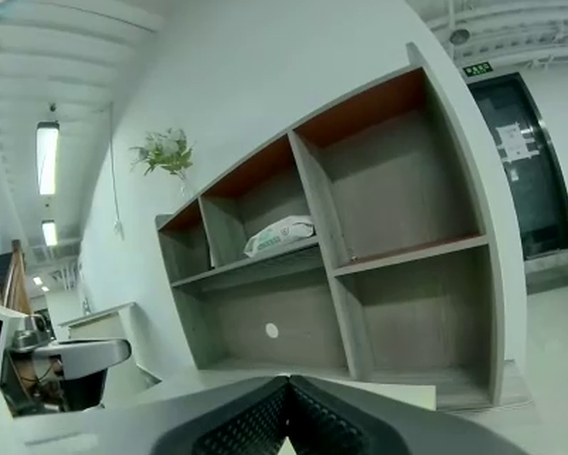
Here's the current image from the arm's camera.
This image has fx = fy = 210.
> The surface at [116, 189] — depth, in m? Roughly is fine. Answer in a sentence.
The depth is 1.50 metres.
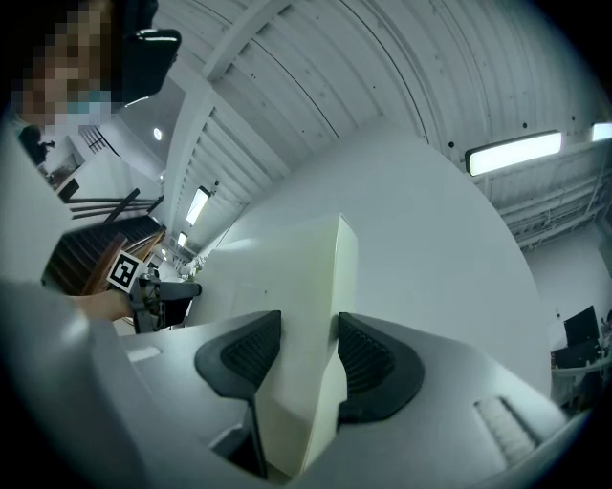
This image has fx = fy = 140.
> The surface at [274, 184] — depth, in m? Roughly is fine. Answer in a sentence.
The depth is 1.53 metres.
